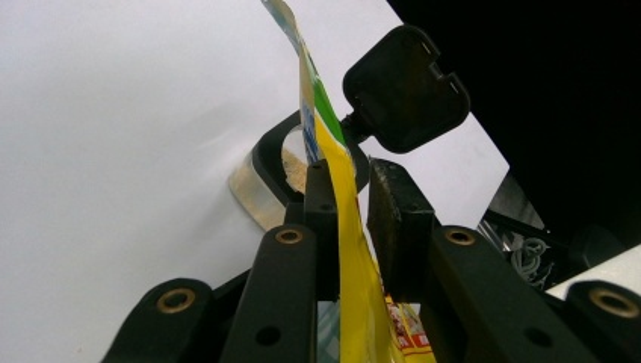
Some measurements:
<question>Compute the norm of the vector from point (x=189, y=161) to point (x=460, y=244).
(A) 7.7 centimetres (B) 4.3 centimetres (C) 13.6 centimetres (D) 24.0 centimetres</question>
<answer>D</answer>
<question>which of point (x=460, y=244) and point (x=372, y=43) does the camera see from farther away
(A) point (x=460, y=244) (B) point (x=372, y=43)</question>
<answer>B</answer>
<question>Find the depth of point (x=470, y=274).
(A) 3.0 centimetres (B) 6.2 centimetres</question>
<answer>B</answer>
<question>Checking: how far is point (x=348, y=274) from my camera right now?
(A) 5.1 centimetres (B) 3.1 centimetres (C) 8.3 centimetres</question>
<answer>C</answer>
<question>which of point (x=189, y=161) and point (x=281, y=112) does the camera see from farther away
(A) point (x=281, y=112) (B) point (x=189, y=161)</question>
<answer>A</answer>
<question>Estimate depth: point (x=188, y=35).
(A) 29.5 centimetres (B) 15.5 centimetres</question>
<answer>A</answer>
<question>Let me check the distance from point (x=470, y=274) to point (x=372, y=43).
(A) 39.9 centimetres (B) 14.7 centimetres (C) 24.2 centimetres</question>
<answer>A</answer>
